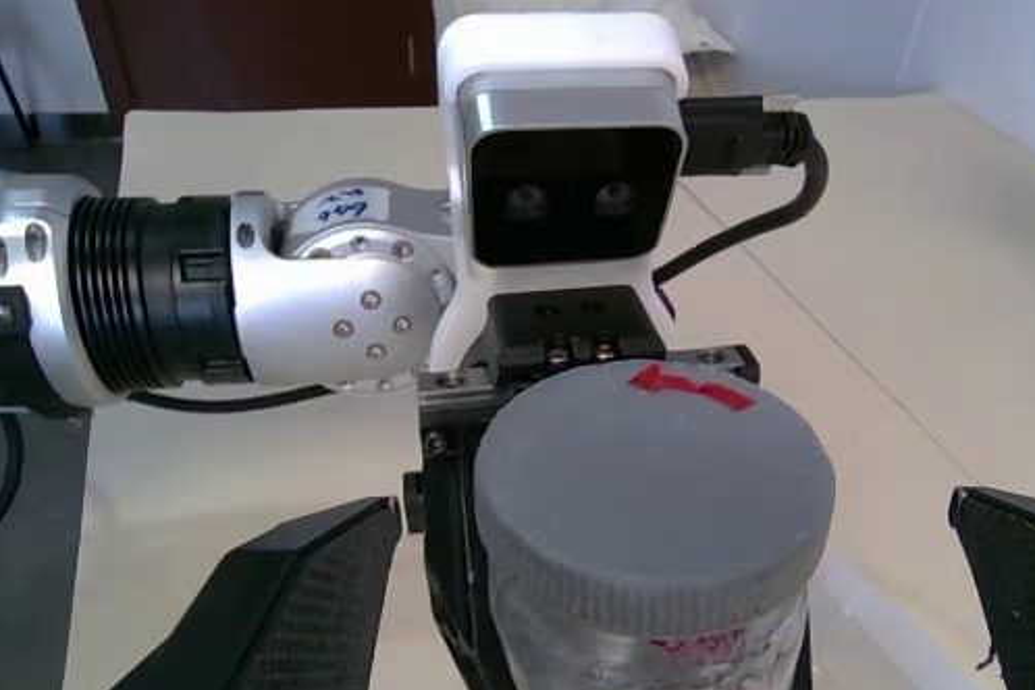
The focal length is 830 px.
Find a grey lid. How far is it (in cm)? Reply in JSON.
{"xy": [645, 514], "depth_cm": 9.4}
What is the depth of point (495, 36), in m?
0.148
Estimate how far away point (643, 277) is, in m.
0.187
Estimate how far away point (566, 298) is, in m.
0.181
